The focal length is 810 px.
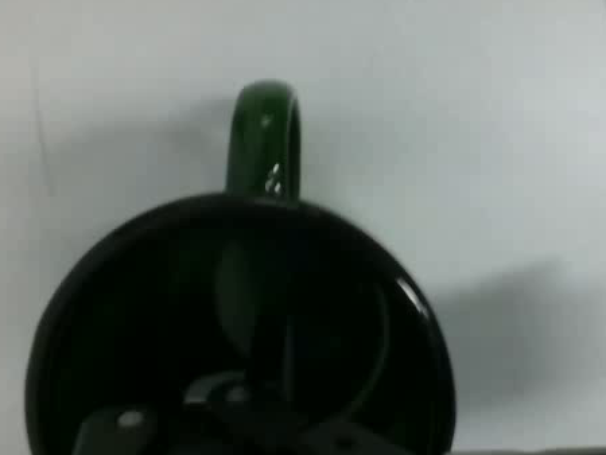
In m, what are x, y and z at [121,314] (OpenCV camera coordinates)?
(-0.042, 0.020, 0.193)

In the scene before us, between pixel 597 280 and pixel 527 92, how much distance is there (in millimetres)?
61

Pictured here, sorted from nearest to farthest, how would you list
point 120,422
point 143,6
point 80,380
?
1. point 120,422
2. point 80,380
3. point 143,6

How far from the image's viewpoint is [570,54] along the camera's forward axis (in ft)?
0.790

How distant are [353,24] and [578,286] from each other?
10.4cm

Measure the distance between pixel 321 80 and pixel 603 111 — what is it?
85 millimetres

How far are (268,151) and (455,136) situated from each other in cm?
8.4

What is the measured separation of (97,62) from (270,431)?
5.99 inches

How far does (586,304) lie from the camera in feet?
0.806

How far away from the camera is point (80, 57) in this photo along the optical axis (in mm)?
242

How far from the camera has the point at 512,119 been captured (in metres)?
0.242

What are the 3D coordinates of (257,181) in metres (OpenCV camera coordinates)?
(-0.010, -0.010, 0.179)

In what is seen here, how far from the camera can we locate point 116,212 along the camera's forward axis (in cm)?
24.5

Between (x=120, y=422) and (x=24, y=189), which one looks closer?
(x=120, y=422)

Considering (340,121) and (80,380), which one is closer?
(80,380)

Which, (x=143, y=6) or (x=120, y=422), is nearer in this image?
(x=120, y=422)

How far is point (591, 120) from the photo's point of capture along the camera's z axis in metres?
0.242

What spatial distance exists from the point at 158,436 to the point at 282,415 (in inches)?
0.75

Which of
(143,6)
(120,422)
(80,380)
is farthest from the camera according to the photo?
(143,6)

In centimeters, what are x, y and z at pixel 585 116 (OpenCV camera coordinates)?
(8.4, -3.3, 24.2)

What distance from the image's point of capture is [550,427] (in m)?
0.249

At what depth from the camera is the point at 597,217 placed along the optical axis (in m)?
0.244

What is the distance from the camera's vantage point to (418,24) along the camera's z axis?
241 millimetres
